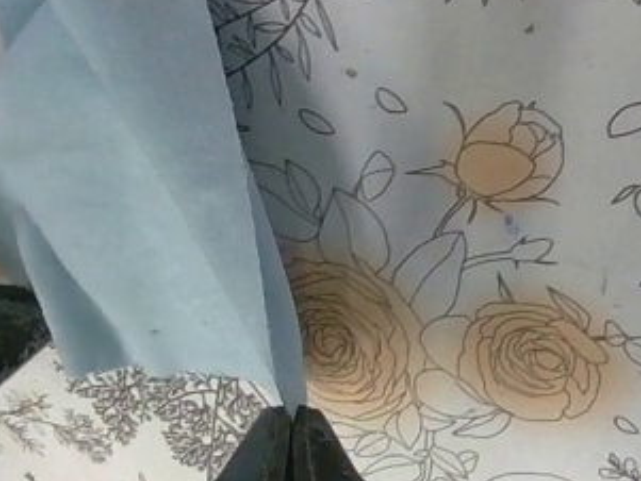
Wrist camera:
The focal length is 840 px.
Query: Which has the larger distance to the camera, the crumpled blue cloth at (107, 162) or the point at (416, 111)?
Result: The crumpled blue cloth at (107, 162).
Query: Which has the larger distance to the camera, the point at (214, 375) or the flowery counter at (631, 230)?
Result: The point at (214, 375).
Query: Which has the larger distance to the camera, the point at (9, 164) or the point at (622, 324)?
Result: The point at (9, 164).
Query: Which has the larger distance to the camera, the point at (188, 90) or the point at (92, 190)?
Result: The point at (92, 190).
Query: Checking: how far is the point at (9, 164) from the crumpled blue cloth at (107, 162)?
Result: Around 2.6 centimetres.
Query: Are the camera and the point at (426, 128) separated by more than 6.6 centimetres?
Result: Yep.
